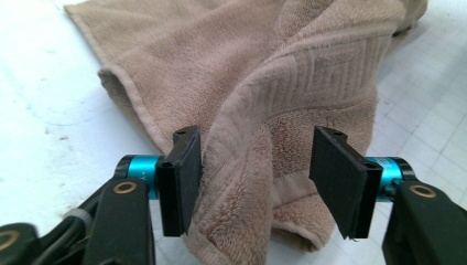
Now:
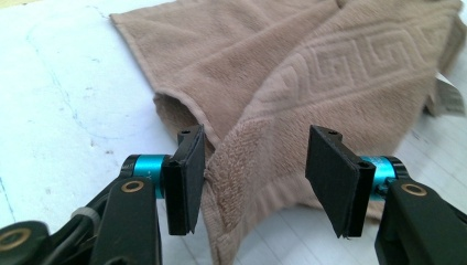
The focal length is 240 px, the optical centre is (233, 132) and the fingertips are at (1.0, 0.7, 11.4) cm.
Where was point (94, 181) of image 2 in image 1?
[48, 167]
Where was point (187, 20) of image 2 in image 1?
[144, 5]
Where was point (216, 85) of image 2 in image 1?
[159, 63]
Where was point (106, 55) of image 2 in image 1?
[61, 46]
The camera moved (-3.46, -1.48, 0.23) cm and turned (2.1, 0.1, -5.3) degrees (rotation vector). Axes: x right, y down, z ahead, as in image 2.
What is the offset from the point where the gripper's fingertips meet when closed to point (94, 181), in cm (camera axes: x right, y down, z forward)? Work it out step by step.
In image 1: (48, 167)
Lens distortion: small
With the camera's turn undone = (48, 167) rotated by (-2.1, -0.1, 5.3) degrees = (44, 159)
Disparity in x = 44 - 94 = -50 px
Pixels from centre = 44 - 233 = -189 px
Depth = (focal length × move right - pixels from centre × move ahead) / disparity = (240 × (-3.46) - (-189) × 0.23) / (-50) = (-830.4 - (-43.47)) / (-50) = -786.93 / (-50) = 15.7 cm
Right of the camera = (x - centre x) × depth / focal length = (94 - 233) × 15.7 / 240 = -9.1 cm
Down from the camera = (y - centre y) × depth / focal length = (181 - 132) × 15.7 / 240 = 3.2 cm
From the fingertips = (right, down, depth) - fingertips = (-9.1, 3.2, 15.7) - (1.0, 0.7, 11.4) = (-10.1, 2.5, 4.3) cm
Is that point where the fingertips would close? no
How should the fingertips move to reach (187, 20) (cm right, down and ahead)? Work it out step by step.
In image 1: (144, 5)
Lens distortion: small
With the camera's turn undone = (144, 5) rotated by (-2.1, -0.1, 5.3) degrees = (157, 8)
Disparity in x = 157 - 187 = -30 px
Pixels from centre = 157 - 233 = -76 px
Depth = (focal length × move right - pixels from centre × move ahead) / disparity = (240 × (-3.46) - (-76) × 0.23) / (-30) = (-830.4 - (-17.48)) / (-30) = -812.92 / (-30) = 27.1 cm
Right of the camera = (x - centre x) × depth / focal length = (187 - 233) × 27.1 / 240 = -5.2 cm
Down from the camera = (y - centre y) × depth / focal length = (20 - 132) × 27.1 / 240 = -12.6 cm
From the fingertips = (right, down, depth) - fingertips = (-5.2, -12.6, 27.1) - (1.0, 0.7, 11.4) = (-6.2, -13.3, 15.7) cm
Is that point where the fingertips would close? no
